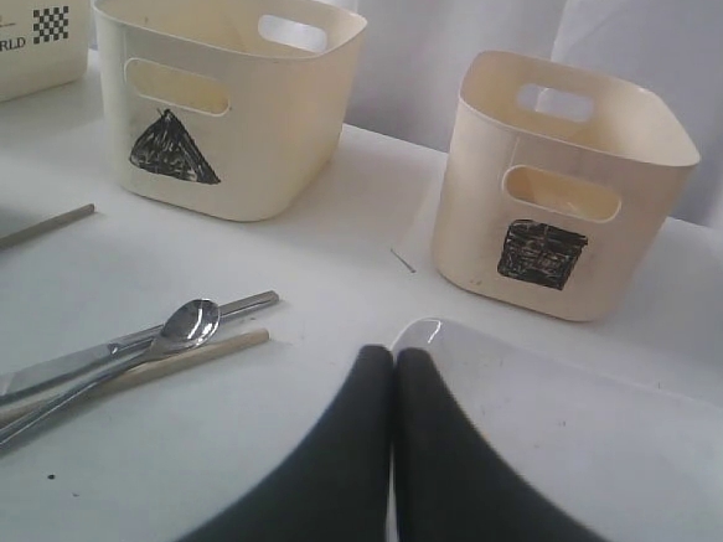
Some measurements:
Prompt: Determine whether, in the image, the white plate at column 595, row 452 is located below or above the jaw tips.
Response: below

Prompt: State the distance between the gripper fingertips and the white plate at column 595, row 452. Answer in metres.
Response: 0.300

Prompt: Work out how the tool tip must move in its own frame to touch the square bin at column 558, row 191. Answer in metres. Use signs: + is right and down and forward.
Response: 0.124, 0.062, 0.325

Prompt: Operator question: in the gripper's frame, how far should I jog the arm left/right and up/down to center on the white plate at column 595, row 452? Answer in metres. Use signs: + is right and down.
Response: 0.124, 0.188

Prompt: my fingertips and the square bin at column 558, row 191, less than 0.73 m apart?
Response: yes

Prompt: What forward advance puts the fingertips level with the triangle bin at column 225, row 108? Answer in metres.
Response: 0.377

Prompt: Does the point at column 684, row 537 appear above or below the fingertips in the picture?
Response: below

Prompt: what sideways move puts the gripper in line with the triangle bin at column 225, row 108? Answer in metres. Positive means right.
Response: -0.127

